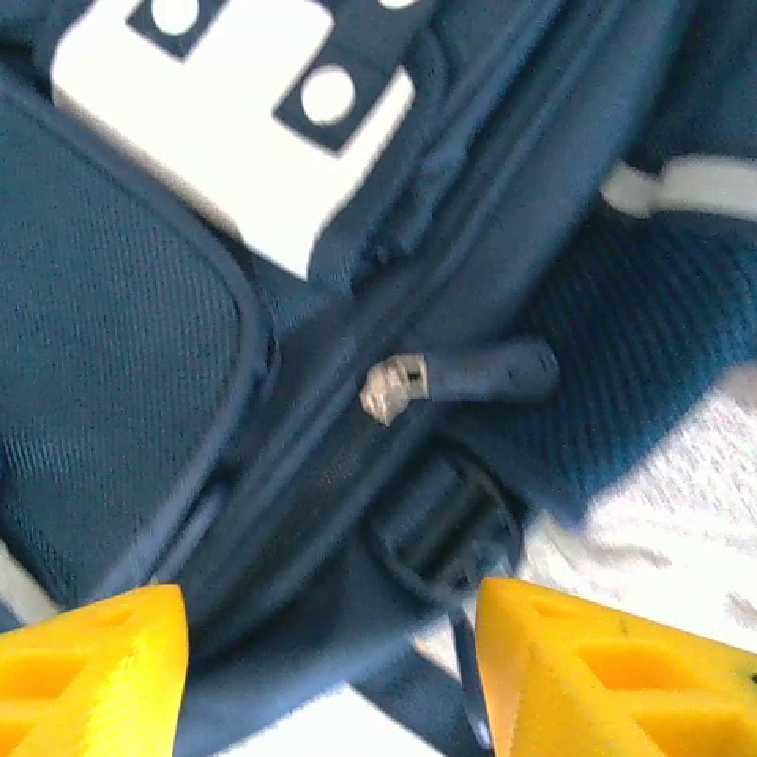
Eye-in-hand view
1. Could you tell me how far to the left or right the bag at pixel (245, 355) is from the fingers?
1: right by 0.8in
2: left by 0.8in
2
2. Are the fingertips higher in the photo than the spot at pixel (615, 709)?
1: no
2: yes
2
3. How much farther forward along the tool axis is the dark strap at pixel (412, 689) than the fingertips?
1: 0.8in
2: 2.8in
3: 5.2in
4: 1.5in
2
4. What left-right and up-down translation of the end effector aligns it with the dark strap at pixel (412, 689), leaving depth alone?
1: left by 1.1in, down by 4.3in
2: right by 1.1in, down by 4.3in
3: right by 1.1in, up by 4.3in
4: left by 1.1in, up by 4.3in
2
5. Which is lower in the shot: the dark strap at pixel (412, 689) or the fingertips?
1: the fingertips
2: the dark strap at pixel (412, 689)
2
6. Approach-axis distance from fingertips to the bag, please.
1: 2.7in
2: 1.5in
1
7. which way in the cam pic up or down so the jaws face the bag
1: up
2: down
1
